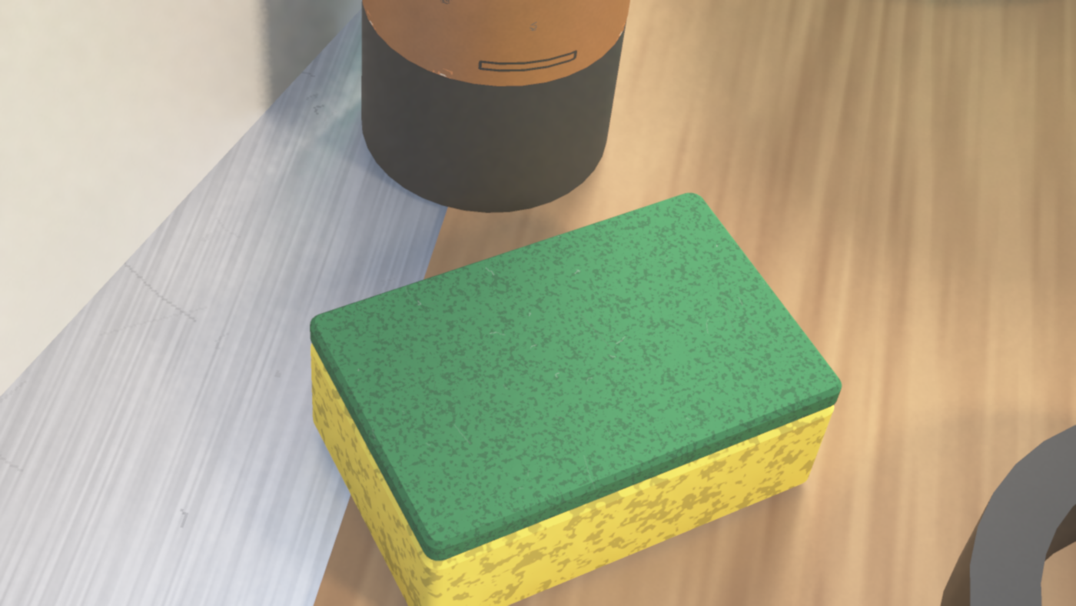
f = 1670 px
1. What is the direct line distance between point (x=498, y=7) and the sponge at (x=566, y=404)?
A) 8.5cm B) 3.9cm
A) 8.5cm
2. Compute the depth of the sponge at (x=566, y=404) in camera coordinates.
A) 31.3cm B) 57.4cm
A) 31.3cm
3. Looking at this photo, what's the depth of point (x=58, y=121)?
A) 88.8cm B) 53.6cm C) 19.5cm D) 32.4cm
D) 32.4cm
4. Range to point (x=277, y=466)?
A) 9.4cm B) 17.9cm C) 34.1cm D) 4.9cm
C) 34.1cm
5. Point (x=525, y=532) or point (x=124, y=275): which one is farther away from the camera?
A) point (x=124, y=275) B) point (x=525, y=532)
A) point (x=124, y=275)
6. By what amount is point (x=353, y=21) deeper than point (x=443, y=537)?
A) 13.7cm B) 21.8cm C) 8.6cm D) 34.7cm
A) 13.7cm
